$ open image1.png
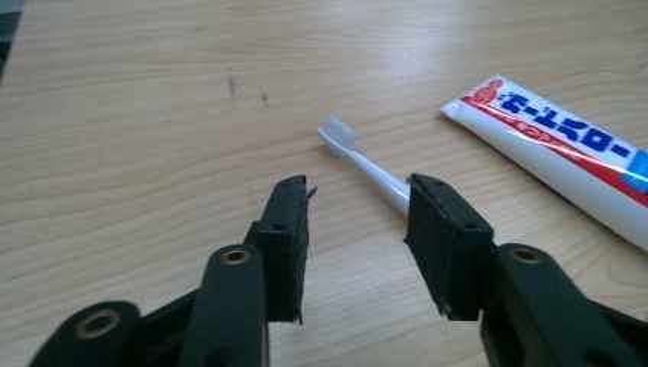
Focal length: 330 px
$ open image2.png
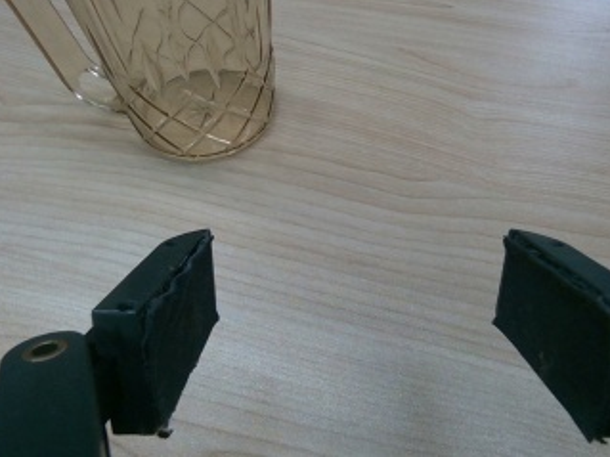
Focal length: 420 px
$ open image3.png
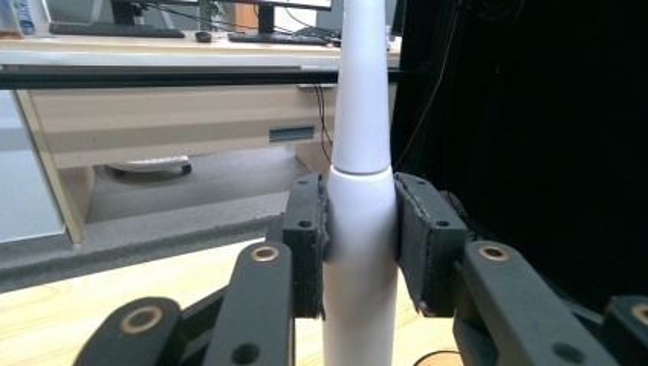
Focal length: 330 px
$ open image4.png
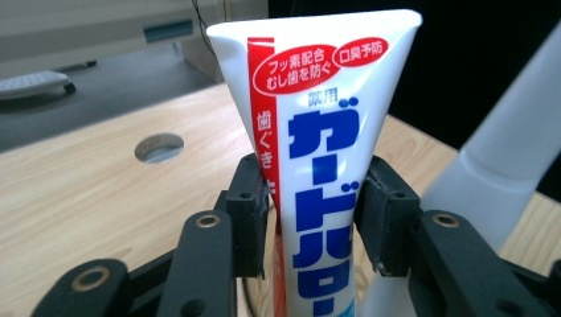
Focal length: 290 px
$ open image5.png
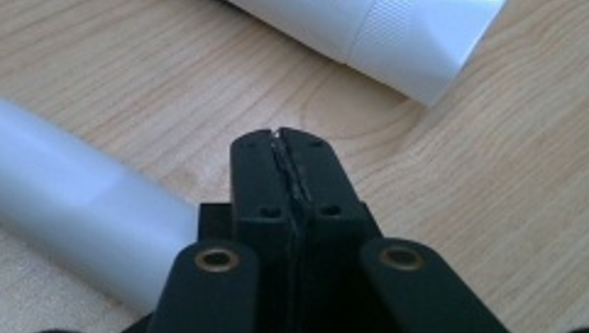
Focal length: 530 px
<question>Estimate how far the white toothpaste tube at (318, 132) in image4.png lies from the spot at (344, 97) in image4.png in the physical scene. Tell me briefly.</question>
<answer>The distance is about 12 mm.</answer>
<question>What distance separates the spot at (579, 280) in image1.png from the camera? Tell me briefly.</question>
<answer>That's 164 mm.</answer>
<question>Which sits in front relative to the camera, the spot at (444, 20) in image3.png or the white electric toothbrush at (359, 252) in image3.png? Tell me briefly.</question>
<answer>The white electric toothbrush at (359, 252) in image3.png is closer to the camera.</answer>
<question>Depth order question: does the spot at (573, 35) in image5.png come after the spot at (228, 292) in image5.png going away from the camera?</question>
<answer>Yep</answer>
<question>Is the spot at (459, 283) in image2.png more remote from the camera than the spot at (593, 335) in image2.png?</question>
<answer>Yep</answer>
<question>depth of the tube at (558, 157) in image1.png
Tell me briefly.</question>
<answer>I'd say 177 mm.</answer>
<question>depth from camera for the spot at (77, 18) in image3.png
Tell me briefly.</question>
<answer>Roughly 1584 mm from the viewpoint.</answer>
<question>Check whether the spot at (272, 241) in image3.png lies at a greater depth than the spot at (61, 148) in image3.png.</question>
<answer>Nope</answer>
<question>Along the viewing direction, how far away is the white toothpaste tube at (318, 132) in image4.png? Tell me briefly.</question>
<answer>It's about 80 mm away.</answer>
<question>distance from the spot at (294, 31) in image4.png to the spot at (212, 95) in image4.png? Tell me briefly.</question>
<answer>It comes to 331 mm.</answer>
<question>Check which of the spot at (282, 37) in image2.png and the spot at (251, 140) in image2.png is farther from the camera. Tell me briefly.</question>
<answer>The spot at (282, 37) in image2.png sits farther back.</answer>
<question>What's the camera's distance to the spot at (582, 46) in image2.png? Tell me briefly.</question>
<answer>I'd say 239 mm.</answer>
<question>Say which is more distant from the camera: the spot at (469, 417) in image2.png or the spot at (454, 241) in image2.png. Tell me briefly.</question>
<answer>The spot at (454, 241) in image2.png is the farther one.</answer>
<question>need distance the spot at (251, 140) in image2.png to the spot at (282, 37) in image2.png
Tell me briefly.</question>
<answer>They're about 90 mm apart.</answer>
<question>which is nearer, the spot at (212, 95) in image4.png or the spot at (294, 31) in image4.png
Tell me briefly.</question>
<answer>The spot at (294, 31) in image4.png, by the look of it.</answer>
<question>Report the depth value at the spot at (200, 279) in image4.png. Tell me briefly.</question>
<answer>The spot at (200, 279) in image4.png sits about 52 mm away.</answer>
